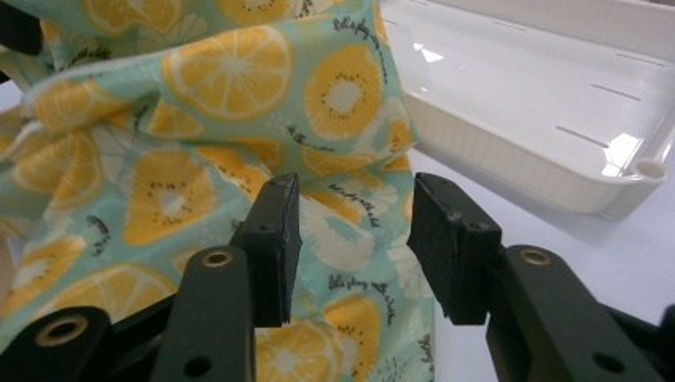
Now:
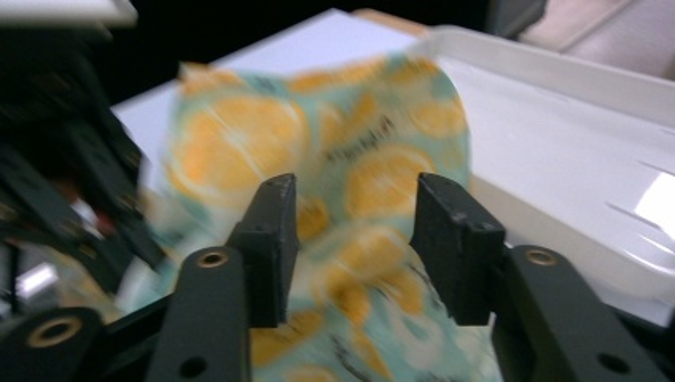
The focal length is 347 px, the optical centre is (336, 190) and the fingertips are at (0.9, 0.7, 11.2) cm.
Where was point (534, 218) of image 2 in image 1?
[478, 139]
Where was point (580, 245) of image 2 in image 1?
[524, 164]
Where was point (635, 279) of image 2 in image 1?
[578, 193]
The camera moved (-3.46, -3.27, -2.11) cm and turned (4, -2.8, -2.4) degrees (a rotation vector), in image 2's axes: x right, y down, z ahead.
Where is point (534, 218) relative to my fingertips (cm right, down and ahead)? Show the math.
In image 1: (478, 139)
Lens distortion: small
With the camera's turn undone = (478, 139) rotated by (-4, 2.8, 2.4) degrees = (499, 169)
Disparity in y = 169 − 218 = -49 px
Pixels from centre = 169 − 190 = -21 px
Depth = (focal length × move down − pixels from centre × move ahead) / disparity = (347 × (-3.27) − (-21) × (-2.11)) / (-49) = (-1134.69 − 44.31) / (-49) = -1179 / (-49) = 24.1 cm
Right of the camera = (x − centre x) × depth / focal length = (534 − 336) × 24.1 / 347 = 13.8 cm
Down from the camera = (y − centre y) × depth / focal length = (218 − 190) × 24.1 / 347 = 1.9 cm
From the fingertips = (right, down, depth) − fingertips = (13.8, 1.9, 24.1) − (0.9, 0.7, 11.2) = (12.9, 1.2, 12.9) cm
Between the fingers? no
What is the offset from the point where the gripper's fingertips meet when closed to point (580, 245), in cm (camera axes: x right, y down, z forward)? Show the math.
In image 1: (524, 164)
Lens distortion: small
With the camera's turn undone = (524, 164) rotated by (-4, 2.8, 2.4) degrees = (547, 196)
Disparity in y = 196 − 245 = -49 px
Pixels from centre = 196 − 190 = 6 px
Depth = (focal length × move down − pixels from centre × move ahead) / disparity = (347 × (-3.27) − 6 × (-2.11)) / (-49) = (-1134.69 − (-12.66)) / (-49) = -1122.03 / (-49) = 22.9 cm
Right of the camera = (x − centre x) × depth / focal length = (580 − 336) × 22.9 / 347 = 16.1 cm
Down from the camera = (y − centre y) × depth / focal length = (245 − 190) × 22.9 / 347 = 3.6 cm
From the fingertips = (right, down, depth) − fingertips = (16.1, 3.6, 22.9) − (0.9, 0.7, 11.2) = (15.2, 2.9, 11.7) cm
Between the fingers? no
